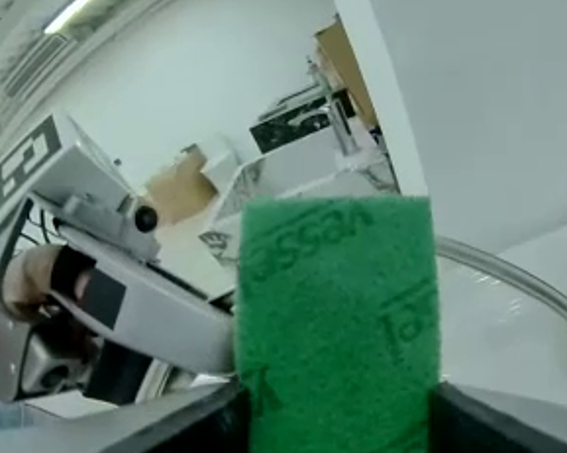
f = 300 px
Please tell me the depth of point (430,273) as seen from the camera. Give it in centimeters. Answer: 9.6 cm.
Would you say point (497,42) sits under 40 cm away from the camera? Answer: Yes.
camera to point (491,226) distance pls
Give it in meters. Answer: 0.275 m.
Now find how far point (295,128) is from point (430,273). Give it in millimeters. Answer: 1278 mm.
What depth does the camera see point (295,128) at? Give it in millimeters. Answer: 1291 mm.
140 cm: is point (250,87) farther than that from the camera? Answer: Yes.
